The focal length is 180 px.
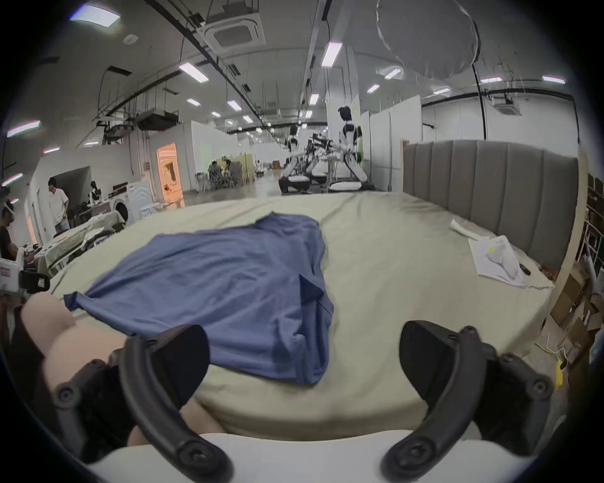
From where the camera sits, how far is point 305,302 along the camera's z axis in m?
0.22

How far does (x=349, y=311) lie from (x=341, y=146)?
256.6 centimetres

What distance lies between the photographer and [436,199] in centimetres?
76.2

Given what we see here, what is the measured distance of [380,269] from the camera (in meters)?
0.33

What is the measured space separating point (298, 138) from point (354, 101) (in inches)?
62.25

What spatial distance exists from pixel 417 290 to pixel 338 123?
659.4cm

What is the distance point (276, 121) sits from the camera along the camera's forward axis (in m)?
7.33

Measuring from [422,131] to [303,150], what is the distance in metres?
2.57

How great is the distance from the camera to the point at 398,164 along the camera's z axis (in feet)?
9.23

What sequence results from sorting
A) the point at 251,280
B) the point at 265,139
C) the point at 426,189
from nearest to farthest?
the point at 251,280 → the point at 426,189 → the point at 265,139

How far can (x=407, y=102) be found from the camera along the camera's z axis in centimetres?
199.8

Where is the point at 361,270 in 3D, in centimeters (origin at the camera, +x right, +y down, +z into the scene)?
(11.5, 5.6, 33.2)

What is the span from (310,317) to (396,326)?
12.1 centimetres

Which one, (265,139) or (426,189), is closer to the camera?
(426,189)

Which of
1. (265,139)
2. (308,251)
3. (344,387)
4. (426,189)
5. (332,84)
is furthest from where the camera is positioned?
(265,139)

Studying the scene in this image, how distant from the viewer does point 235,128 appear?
7.10 metres

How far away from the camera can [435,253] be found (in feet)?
1.18

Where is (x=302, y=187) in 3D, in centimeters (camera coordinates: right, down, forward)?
(1.7, -124.8, 399.3)

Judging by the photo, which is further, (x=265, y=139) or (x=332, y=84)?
(x=265, y=139)

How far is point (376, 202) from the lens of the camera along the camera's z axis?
85.2cm

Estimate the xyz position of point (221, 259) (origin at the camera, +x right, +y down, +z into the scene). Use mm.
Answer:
(-184, 42, 384)

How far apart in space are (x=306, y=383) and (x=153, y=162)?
9362mm

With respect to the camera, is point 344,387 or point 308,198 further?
point 308,198
